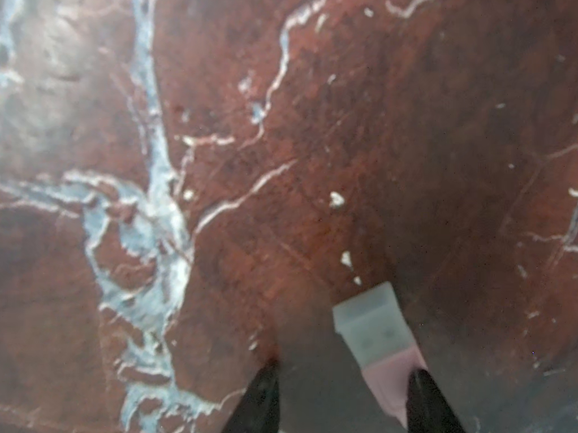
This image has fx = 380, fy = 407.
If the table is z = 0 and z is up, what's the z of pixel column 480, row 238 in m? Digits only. 0.00
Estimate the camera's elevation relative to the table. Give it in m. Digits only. 0.07
